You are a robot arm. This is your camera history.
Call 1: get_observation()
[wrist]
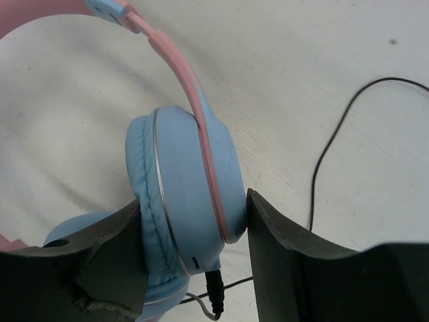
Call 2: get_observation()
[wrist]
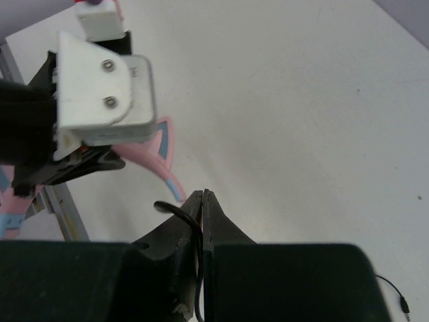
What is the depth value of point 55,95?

169 millimeters

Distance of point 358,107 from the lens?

475 millimeters

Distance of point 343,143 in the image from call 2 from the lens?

454 millimeters

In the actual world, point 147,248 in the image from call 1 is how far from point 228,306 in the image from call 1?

196 millimeters

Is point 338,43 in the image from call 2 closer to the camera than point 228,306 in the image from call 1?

no

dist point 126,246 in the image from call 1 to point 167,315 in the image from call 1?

215 millimeters

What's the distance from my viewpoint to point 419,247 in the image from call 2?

393 millimeters

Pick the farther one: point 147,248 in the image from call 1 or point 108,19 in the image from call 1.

point 108,19 in the image from call 1

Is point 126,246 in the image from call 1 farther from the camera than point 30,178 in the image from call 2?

no

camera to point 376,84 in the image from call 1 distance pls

274 millimeters

